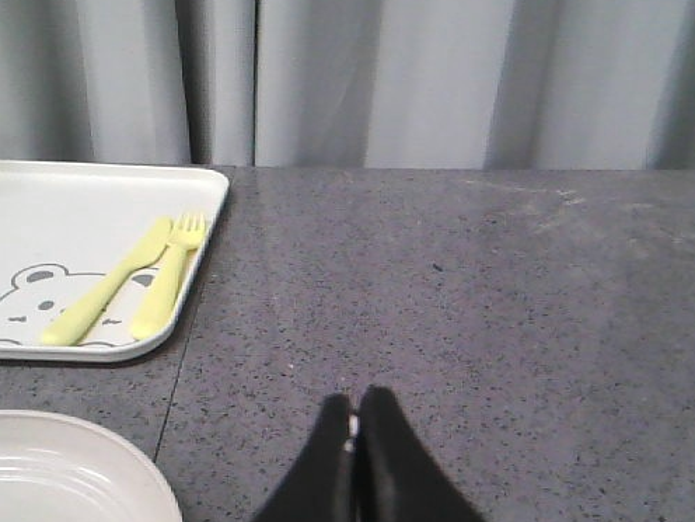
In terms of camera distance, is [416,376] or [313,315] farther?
[313,315]

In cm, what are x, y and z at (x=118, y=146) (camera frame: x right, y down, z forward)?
(-22.1, -11.0, 66.9)

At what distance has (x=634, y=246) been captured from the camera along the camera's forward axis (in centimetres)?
55.3

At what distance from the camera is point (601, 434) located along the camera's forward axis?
36.6 centimetres

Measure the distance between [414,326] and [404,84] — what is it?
0.31 m

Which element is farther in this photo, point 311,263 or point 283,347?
point 311,263

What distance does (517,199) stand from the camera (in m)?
0.62

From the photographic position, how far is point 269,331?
0.43 m

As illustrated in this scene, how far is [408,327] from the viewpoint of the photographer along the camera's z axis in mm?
444

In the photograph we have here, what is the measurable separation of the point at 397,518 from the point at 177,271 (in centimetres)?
41.4

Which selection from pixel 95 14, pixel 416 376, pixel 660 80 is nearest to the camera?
pixel 416 376

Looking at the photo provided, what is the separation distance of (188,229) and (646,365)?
333 millimetres

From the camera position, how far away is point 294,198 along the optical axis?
0.61m

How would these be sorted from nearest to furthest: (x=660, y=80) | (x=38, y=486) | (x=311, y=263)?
1. (x=38, y=486)
2. (x=311, y=263)
3. (x=660, y=80)

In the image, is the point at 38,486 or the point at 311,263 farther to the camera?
the point at 311,263

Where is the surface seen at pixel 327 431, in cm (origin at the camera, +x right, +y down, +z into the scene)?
(-0.3, 2.4, 9.8)

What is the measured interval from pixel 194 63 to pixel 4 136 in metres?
0.19

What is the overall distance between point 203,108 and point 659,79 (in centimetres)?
43.4

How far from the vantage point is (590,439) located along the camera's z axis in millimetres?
361

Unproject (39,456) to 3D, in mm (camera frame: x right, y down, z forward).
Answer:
(-143, 91, 325)

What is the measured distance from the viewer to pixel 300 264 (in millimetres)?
508

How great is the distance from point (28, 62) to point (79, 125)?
0.234 feet

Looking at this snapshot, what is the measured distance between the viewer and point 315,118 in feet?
2.20
